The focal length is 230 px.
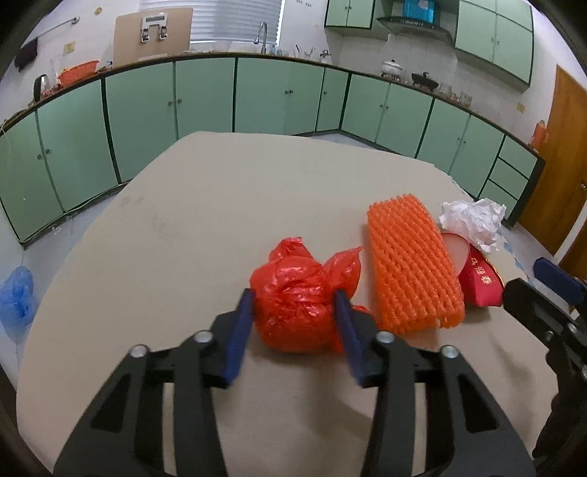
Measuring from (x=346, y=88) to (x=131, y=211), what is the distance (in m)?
2.52

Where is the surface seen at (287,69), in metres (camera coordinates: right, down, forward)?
(-0.065, -1.340, 1.393)

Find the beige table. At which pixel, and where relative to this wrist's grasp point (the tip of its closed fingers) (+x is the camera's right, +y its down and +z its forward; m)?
[206,228], offset (-0.082, -0.046, 0.064)

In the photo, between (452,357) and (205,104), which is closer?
(452,357)

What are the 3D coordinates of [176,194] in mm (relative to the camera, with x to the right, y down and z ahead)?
(-138, -53, 230)

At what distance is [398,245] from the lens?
0.16m

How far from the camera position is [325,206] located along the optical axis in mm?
242

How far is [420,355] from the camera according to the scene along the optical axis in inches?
2.68

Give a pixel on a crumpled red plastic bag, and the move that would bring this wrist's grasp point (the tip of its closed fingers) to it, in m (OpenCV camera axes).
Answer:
(294, 305), offset (-0.001, -0.003, -0.023)

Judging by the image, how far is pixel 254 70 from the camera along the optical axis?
1.24 metres

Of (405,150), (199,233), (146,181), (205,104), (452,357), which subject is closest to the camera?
(452,357)

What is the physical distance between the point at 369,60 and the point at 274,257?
122.02 inches

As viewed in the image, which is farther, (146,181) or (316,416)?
(146,181)

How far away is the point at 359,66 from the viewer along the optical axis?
2173mm

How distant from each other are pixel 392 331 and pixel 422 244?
69 millimetres

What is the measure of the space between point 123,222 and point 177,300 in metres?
0.12

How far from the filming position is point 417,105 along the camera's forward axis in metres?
1.59

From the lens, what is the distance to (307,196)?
25.1 centimetres

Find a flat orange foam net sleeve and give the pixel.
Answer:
(411, 264)

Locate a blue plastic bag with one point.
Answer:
(17,297)

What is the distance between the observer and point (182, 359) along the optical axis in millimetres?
63
